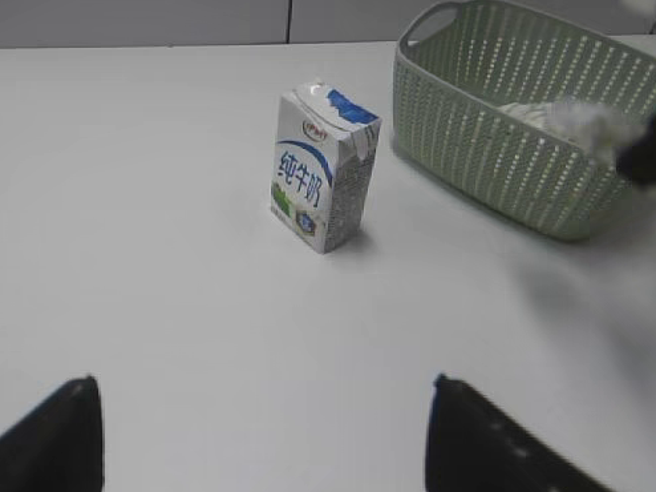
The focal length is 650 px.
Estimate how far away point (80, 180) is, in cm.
54.2
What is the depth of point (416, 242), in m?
0.503
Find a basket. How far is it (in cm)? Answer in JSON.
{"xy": [489, 128], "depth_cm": 47.8}
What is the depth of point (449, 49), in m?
0.577
